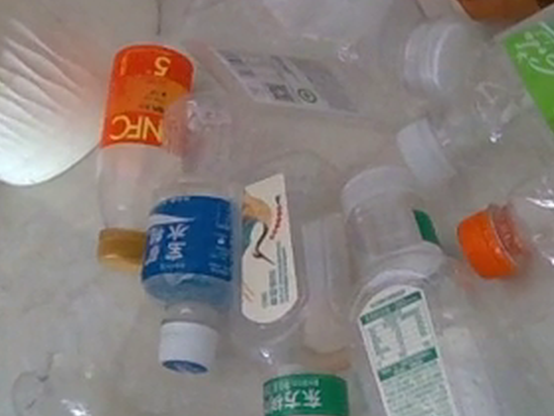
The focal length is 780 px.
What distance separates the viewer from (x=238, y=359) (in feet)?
1.47

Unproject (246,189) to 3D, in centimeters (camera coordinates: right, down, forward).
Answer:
(-1.7, -1.0, 41.5)

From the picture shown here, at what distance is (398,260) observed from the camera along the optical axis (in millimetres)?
359

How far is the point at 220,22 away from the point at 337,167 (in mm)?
108

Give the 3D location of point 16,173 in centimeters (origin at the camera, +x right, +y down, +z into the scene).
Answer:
(-21.1, -2.8, 61.5)

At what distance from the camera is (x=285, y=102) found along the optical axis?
18.82 inches

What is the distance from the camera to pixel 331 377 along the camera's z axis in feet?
1.21

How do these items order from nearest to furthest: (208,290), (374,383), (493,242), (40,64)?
(374,383), (493,242), (208,290), (40,64)

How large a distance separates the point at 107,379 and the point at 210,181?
147 mm

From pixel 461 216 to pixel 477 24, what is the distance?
0.328 ft

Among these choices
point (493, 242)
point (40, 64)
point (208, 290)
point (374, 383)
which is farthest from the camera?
point (40, 64)

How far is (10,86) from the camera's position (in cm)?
52.8

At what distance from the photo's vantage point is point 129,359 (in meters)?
0.50

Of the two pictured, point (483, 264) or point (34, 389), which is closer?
point (483, 264)

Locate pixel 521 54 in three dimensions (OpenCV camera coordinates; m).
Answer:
(0.108, -0.069, 0.352)

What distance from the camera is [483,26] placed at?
41.1 centimetres

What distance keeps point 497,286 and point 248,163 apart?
18.0cm

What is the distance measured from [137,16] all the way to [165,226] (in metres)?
0.24

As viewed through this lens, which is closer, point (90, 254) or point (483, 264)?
point (483, 264)

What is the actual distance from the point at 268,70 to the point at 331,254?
0.413 feet

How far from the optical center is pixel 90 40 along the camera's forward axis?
55.6 centimetres

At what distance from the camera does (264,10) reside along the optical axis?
423mm

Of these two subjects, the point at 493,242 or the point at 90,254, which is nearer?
the point at 493,242
